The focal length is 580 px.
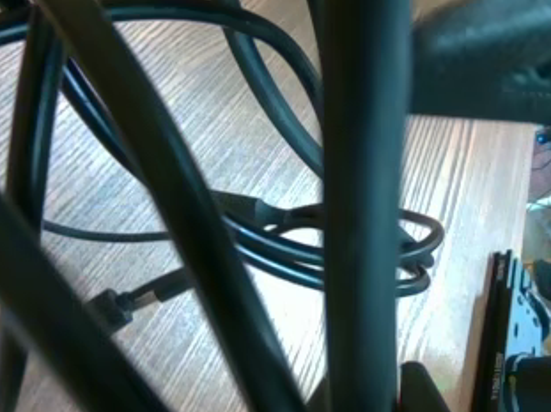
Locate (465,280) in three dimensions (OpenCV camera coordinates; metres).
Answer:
(0.175, 0.069, 0.512)

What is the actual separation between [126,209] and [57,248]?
0.038m

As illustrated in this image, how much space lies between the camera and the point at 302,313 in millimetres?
354

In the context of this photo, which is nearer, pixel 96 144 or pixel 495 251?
pixel 96 144

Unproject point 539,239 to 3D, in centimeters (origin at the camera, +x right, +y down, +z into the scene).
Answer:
(112.8, 14.8, 231.5)

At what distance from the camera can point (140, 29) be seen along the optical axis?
0.321 m

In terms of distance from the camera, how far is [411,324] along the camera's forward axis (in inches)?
17.15

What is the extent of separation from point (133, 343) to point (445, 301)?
0.289 metres

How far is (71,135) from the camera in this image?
28.0 centimetres

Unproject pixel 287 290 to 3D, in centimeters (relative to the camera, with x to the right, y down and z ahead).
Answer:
(0.9, 5.1, 35.1)

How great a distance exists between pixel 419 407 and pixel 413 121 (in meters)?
0.464

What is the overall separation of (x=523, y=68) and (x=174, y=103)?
0.917 feet

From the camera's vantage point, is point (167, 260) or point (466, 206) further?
point (466, 206)

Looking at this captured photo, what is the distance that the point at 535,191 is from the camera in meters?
2.374

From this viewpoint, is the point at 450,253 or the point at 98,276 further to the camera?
the point at 450,253

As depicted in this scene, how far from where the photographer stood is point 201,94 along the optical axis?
34.0 centimetres

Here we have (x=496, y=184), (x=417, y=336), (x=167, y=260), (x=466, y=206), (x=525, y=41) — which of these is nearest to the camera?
(x=525, y=41)

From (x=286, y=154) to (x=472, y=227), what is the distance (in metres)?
0.256

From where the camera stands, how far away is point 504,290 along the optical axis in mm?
528

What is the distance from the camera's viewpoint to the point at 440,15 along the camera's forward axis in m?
0.054

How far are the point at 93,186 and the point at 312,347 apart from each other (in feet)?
0.522

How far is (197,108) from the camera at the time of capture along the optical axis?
33.5 cm

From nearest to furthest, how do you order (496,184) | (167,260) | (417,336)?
(167,260)
(417,336)
(496,184)
